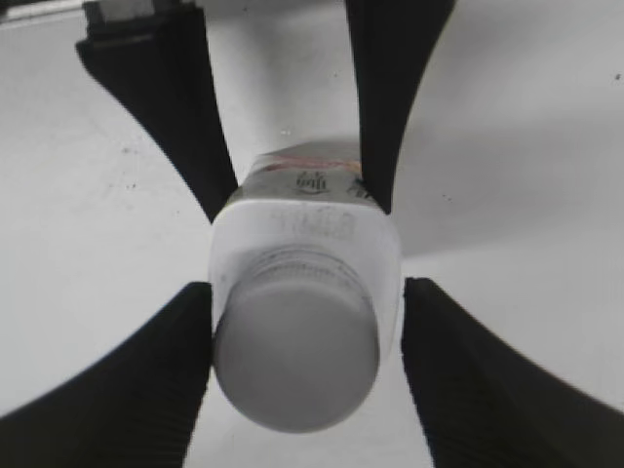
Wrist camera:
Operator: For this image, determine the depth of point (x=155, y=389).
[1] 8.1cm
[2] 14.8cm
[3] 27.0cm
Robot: [1] 8.1cm
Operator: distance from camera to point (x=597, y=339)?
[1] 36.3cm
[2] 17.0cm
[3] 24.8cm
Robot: [3] 24.8cm
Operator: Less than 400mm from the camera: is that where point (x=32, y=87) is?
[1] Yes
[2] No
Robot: [1] Yes
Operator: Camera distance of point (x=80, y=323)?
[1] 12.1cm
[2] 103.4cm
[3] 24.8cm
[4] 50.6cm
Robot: [3] 24.8cm
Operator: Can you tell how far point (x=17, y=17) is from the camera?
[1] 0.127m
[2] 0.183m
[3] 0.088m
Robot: [1] 0.127m
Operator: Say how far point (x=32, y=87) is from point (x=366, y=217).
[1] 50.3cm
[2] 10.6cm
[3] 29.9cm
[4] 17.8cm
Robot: [4] 17.8cm
